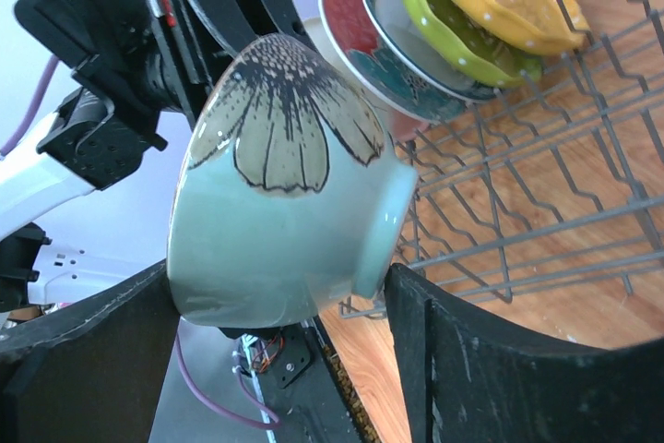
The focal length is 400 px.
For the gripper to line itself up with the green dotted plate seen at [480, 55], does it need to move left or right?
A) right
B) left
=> A) right
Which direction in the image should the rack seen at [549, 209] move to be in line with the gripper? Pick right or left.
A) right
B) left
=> B) left
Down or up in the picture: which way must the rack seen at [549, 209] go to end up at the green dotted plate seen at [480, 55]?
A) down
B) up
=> B) up
